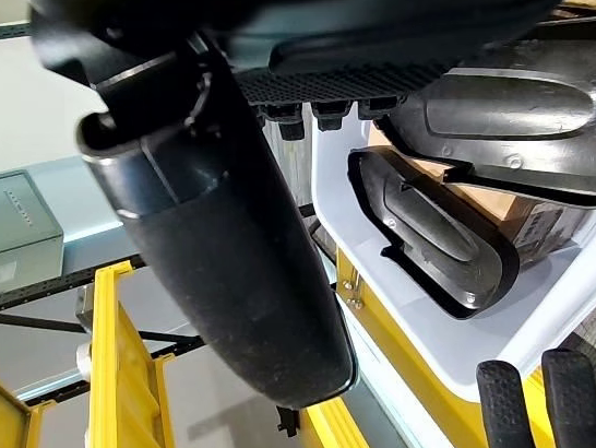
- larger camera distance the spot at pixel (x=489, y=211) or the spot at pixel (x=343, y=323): The spot at pixel (x=489, y=211)
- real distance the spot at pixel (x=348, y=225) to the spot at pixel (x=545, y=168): 34.1cm
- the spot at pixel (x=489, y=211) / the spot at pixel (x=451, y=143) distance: 9.2cm
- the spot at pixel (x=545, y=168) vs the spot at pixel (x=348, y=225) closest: The spot at pixel (x=545, y=168)
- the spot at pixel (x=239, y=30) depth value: 5.3cm
